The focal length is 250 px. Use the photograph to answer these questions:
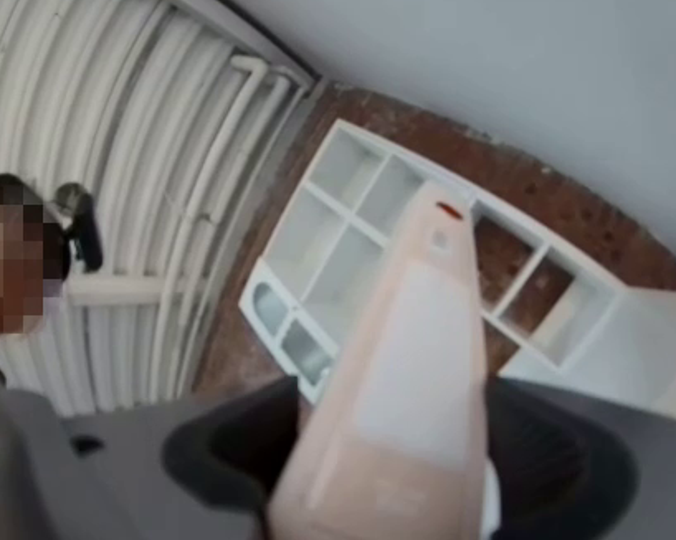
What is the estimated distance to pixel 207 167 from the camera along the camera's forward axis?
132.1cm

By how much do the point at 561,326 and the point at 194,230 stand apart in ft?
6.893

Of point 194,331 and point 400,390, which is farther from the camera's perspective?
point 194,331

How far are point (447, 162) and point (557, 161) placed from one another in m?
0.462

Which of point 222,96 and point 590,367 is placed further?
point 222,96

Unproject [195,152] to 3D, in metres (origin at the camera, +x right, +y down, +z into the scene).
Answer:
(-1.008, -0.791, 1.561)

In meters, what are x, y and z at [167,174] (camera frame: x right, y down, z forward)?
(-1.192, -0.636, 1.535)

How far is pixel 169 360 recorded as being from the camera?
2.112 meters

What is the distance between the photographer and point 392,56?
2.505 ft

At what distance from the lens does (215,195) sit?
161.9 centimetres

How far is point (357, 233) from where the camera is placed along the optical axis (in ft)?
3.169

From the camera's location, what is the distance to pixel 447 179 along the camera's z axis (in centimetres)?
67.9

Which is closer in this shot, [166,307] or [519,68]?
[519,68]

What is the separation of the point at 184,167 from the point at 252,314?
3.932 feet

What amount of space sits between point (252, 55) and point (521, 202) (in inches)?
69.43

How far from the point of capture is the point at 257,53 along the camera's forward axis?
3.982 ft

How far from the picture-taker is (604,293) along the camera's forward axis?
473 mm

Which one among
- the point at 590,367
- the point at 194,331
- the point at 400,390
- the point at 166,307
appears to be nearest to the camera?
the point at 400,390

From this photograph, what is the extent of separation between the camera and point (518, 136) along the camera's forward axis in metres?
0.709

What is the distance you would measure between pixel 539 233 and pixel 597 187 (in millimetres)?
444

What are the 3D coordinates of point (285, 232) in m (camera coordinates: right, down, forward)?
(-0.246, -0.174, 1.152)

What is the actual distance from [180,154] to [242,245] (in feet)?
2.525

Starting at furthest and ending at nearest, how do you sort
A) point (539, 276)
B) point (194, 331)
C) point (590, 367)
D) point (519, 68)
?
1. point (194, 331)
2. point (539, 276)
3. point (590, 367)
4. point (519, 68)
